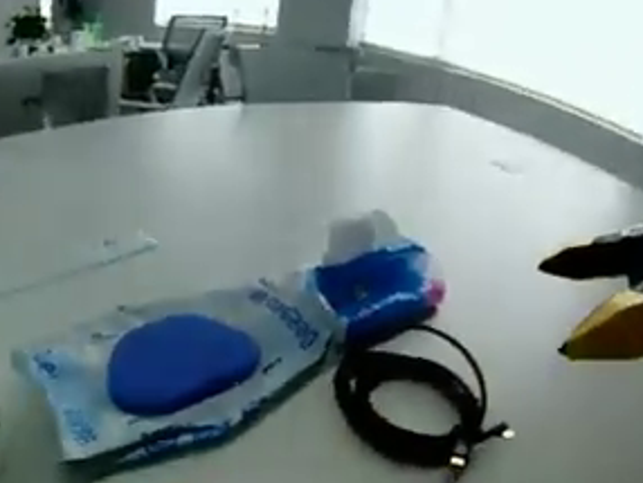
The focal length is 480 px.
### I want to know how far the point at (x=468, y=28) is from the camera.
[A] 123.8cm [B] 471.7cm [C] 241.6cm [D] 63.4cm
C

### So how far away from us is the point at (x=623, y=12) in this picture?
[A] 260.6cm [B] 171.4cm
B

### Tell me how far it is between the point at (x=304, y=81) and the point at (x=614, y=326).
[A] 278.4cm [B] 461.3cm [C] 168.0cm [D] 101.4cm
C

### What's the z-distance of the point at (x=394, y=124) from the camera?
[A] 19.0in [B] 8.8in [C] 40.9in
C

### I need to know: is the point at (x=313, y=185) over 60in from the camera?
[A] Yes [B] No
B

